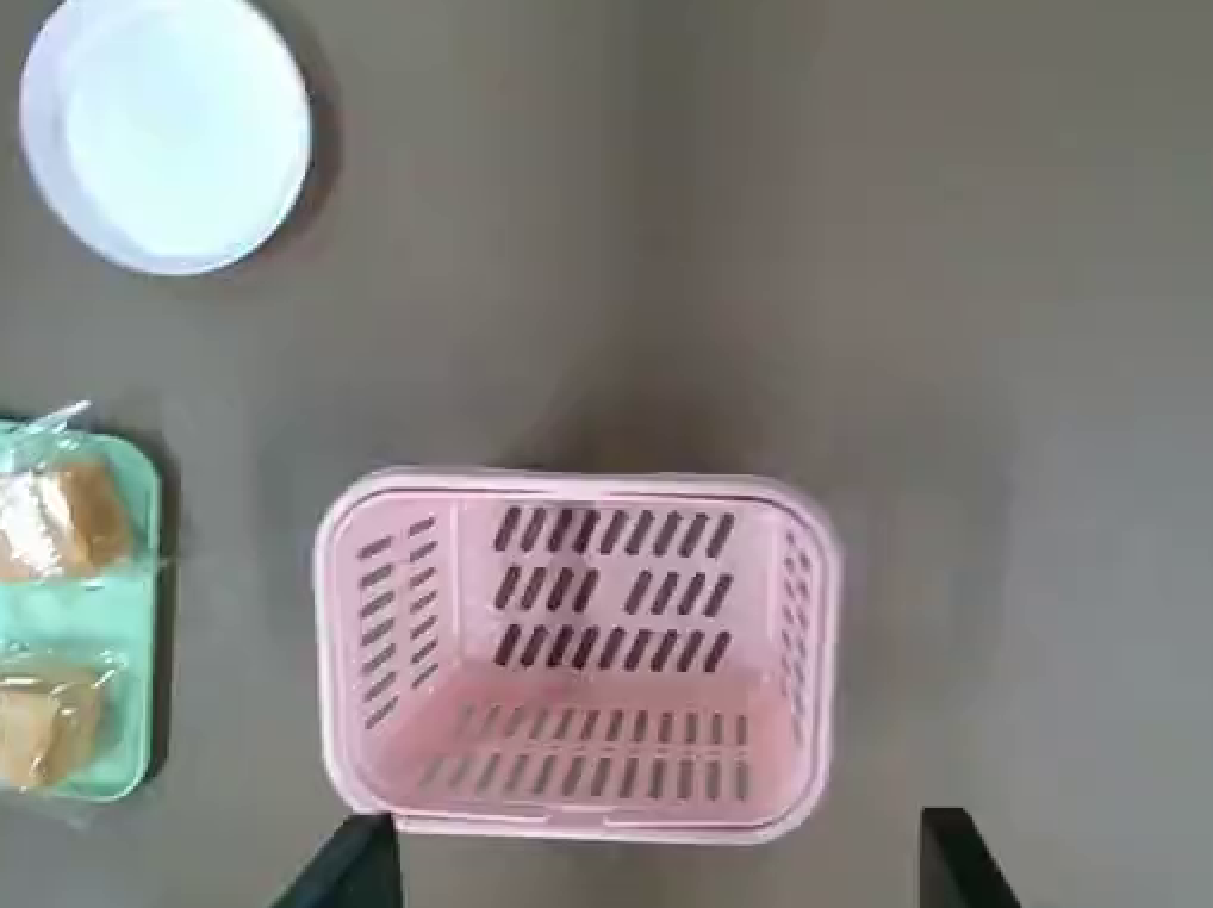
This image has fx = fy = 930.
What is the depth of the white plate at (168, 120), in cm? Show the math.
Physical size ≈ 18.3 cm
Edges: (57, 13), (272, 228)
Size in the image = √((272 − 57)² + (228 − 13)²) = 304 px
Depth = focal length × physical size / size in the image = 930 × 18.3 / 304 = 56.0 cm
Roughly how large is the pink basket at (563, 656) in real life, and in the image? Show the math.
Physical size ≈ 27.3 cm
Edges: (319, 646), (833, 665)
Size in the image = √((833 − 319)² + (665 − 646)²) = 514 px
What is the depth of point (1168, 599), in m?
0.62
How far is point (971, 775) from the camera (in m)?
0.64
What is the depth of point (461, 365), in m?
0.61
